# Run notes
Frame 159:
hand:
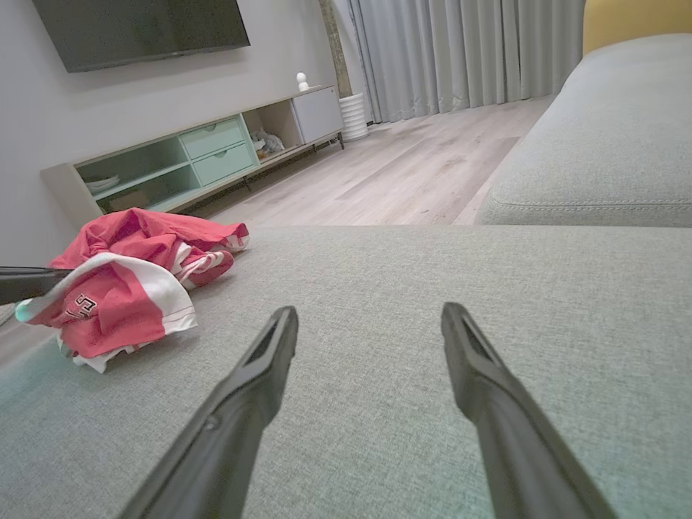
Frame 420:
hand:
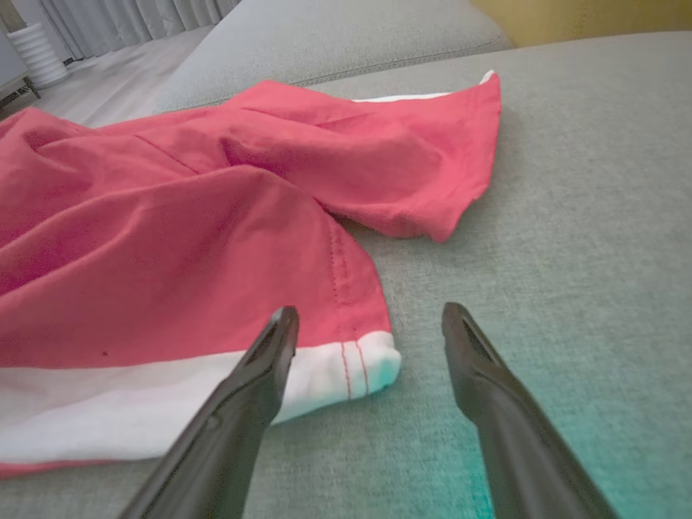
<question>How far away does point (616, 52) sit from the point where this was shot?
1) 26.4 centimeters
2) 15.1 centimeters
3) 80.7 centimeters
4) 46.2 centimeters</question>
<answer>1)</answer>
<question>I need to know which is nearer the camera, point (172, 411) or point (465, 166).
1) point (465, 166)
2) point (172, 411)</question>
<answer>2)</answer>
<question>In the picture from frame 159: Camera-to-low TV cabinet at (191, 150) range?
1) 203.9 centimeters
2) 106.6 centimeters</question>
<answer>1)</answer>
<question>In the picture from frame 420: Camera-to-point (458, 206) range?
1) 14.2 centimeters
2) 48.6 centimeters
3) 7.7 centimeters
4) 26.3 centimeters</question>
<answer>1)</answer>
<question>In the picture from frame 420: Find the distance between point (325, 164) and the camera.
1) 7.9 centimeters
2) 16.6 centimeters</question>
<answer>2)</answer>
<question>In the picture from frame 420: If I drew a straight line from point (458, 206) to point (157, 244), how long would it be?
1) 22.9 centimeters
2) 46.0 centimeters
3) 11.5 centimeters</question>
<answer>3)</answer>
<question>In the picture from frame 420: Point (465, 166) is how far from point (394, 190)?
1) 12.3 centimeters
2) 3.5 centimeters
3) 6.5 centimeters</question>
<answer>2)</answer>
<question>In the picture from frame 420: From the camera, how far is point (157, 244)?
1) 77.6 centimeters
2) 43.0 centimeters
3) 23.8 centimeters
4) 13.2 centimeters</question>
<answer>4)</answer>
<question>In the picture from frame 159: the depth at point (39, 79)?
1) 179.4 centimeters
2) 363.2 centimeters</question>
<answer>1)</answer>
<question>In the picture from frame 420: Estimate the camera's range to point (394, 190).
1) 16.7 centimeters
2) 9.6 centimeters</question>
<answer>1)</answer>
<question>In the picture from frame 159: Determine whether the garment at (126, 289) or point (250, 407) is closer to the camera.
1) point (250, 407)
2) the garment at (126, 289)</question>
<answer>1)</answer>
